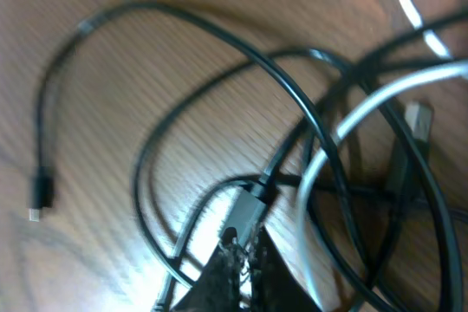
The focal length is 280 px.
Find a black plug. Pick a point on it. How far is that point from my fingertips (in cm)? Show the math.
Where the fingertips would meet: at (237, 258), depth ≈ 9.5 cm
Black plug: at (42, 181), depth ≈ 17.0 cm
Ahead = object depth - fingertip depth = 17.0 - 9.5 = 7.5 cm
Right of the fingertips ≈ -11.8 cm
Down from the fingertips ≈ -1.8 cm
Total distance = √(ahead² + right² + down²) = √(7.5² + (-11.8)² + (-1.8)²) = 14.1 cm
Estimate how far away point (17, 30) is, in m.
0.18
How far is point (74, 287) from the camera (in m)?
0.16
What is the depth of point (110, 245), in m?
0.16
